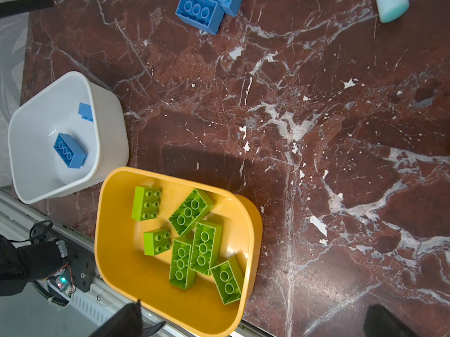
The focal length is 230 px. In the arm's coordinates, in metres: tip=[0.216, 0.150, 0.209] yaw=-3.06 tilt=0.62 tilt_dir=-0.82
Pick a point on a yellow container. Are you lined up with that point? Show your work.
Yellow container: at (135, 273)
Going straight down, the gripper lands at: (313, 228)
Error right in the image ≈ -0.262 m
Error up in the image ≈ -0.076 m
Image right, in the arm's axes = (cos(yaw), sin(yaw)) = (cos(-3.06), sin(-3.06)) = (-0.997, -0.082)
Image up, in the arm's axes = (-sin(yaw), cos(yaw)) = (0.082, -0.997)
Move = error right × image right + error up × image up = -0.262 × (-0.997, -0.082) + (-0.076) × (0.082, -0.997) = (0.255, 0.097) m
Target = tip + move = (0.216, 0.150) + (0.255, 0.097) = (0.471, 0.247) m
Distance to move = √(0.255² + 0.097²) = 0.273 m
Lined up (within 0.02 m)? 0.273 ≥ 0.02, so no
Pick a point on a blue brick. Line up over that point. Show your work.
Blue brick: at (198, 11)
Going straight down, the gripper lands at: (313, 228)
Error right in the image ≈ -0.153 m
Error up in the image ≈ 0.279 m
Image right, in the arm's axes = (cos(yaw), sin(yaw)) = (cos(-3.06), sin(-3.06)) = (-0.997, -0.082)
Image up, in the arm's axes = (-sin(yaw), cos(yaw)) = (0.082, -0.997)
Move = error right × image right + error up × image up = -0.153 × (-0.997, -0.082) + 0.279 × (0.082, -0.997) = (0.175, -0.266) m
Target = tip + move = (0.216, 0.150) + (0.175, -0.266) = (0.391, -0.116) m
Distance to move = √(0.175² + (-0.266)²) = 0.318 m
Lined up before the move (within 0.02 m)? 0.318 ≥ 0.02, so no
